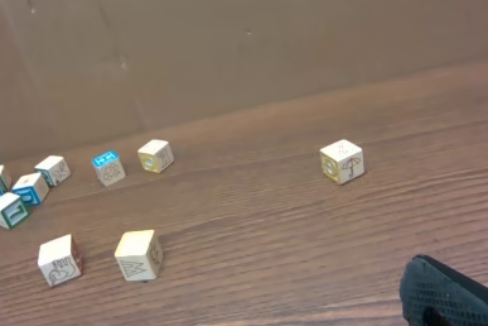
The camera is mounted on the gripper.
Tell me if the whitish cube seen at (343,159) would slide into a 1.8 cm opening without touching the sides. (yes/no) no
